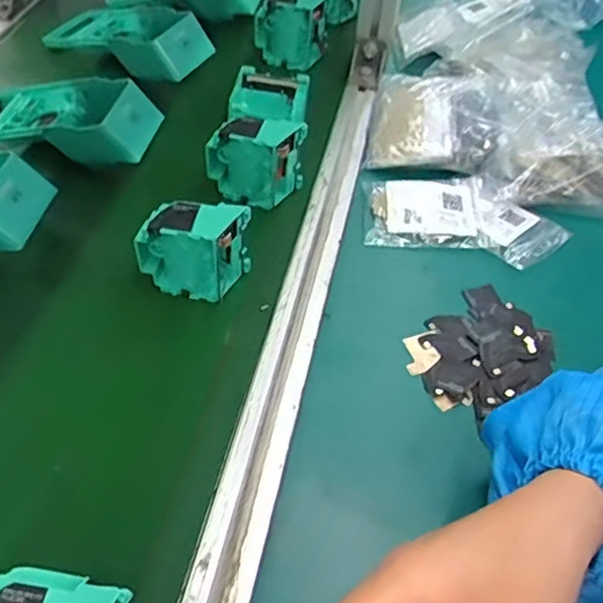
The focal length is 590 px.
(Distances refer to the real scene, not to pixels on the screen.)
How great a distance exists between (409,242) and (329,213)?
0.08m

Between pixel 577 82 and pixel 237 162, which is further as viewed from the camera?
pixel 577 82

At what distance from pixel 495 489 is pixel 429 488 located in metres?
0.09

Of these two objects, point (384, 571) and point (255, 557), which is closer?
point (384, 571)

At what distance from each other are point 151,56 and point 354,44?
22.6 cm

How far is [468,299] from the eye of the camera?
1.618 ft

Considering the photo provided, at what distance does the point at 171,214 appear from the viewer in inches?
17.26

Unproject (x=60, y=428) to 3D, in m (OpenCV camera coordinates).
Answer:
(-0.184, 0.097, 0.453)

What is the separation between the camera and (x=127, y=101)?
54.8cm

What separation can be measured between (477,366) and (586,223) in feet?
0.74

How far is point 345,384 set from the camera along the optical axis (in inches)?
17.34

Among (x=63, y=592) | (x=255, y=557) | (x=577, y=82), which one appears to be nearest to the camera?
(x=63, y=592)

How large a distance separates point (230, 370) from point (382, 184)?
22.3 centimetres

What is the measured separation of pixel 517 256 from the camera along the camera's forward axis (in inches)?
20.43

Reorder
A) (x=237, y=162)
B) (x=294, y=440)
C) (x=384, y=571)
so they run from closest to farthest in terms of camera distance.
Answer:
1. (x=384, y=571)
2. (x=294, y=440)
3. (x=237, y=162)

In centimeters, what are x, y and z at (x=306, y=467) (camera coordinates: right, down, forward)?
(0.3, 11.3, 40.2)

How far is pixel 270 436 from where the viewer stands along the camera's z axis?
16.10 inches

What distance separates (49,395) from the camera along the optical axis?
0.45 metres

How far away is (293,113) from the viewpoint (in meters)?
0.58

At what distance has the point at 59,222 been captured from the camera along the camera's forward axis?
20.71 inches

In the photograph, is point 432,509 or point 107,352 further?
point 107,352

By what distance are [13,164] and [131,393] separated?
0.21 meters

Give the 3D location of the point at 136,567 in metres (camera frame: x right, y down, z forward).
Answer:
(-0.124, 0.200, 0.445)
